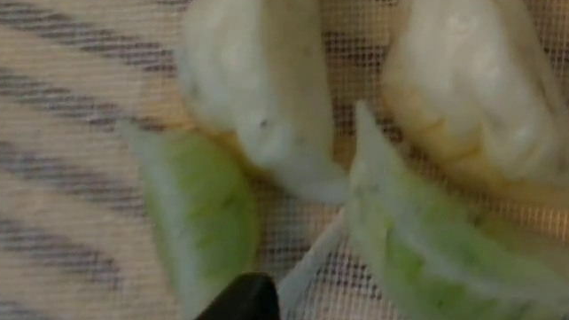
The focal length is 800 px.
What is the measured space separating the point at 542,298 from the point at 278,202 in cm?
5.3

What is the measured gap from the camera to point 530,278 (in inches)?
5.51

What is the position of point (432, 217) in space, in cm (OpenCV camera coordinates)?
(2.7, 1.0, 14.3)

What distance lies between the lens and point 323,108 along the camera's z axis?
0.150 meters

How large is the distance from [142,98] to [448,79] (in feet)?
0.210

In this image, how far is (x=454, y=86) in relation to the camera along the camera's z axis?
0.468 feet

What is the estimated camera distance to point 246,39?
150 millimetres

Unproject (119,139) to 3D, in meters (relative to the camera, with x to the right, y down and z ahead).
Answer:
(-0.033, -0.004, 0.170)

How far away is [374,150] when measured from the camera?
14.8 centimetres

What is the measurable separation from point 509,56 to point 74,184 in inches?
3.56

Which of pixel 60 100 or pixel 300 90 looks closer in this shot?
pixel 300 90

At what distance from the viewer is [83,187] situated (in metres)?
0.170

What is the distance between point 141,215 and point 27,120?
3.2cm

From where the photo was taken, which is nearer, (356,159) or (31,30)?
(356,159)

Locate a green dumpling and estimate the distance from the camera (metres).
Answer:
[443,273], 0.141 metres

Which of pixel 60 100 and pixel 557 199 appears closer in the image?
pixel 557 199

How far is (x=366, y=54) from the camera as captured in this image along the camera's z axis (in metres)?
0.158

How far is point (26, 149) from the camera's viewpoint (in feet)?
0.571
